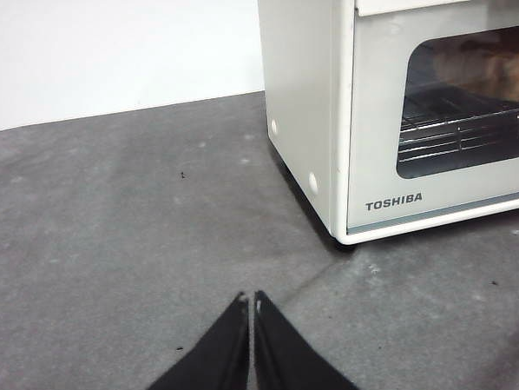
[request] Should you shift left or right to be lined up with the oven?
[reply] right
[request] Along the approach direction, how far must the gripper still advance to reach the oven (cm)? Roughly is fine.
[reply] 12 centimetres
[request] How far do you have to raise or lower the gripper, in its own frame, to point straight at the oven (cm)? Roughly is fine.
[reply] up by 5 centimetres
